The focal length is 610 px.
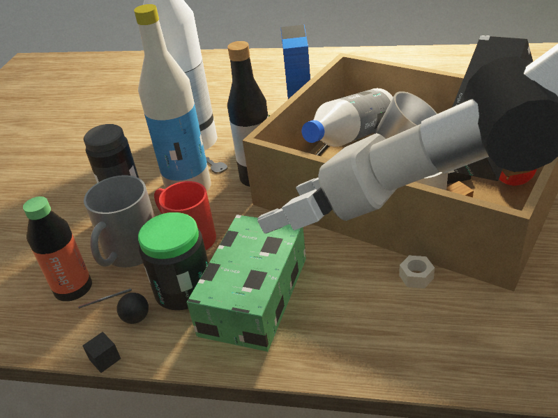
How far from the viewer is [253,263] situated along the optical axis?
759 millimetres

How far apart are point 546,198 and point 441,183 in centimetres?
13.3

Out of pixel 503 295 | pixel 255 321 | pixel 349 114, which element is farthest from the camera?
pixel 349 114

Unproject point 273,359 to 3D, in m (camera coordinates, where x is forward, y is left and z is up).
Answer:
(0.725, 0.007, -0.178)

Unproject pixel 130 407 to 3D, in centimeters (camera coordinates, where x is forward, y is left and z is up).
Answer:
(144.7, 35.3, -47.0)

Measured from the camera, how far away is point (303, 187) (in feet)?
2.10

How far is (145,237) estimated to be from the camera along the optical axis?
2.460ft

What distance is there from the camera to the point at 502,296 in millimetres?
764

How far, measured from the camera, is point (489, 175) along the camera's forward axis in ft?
2.67

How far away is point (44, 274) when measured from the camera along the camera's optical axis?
2.652ft

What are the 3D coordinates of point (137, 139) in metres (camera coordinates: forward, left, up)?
(1.137, 0.264, 0.129)

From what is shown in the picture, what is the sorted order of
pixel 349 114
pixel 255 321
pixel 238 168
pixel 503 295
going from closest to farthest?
1. pixel 255 321
2. pixel 503 295
3. pixel 349 114
4. pixel 238 168

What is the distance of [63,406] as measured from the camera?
146.6cm

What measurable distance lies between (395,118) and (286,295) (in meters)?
0.31

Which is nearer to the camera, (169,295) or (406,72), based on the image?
(169,295)

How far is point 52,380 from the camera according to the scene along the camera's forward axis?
0.76m

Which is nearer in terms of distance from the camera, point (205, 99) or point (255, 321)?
point (255, 321)

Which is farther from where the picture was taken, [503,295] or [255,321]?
[503,295]

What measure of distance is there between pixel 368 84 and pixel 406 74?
0.253 ft

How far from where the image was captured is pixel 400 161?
1.696 ft

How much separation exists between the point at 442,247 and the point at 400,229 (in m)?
0.06

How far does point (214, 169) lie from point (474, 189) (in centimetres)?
42.1

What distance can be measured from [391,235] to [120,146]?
39.9 centimetres
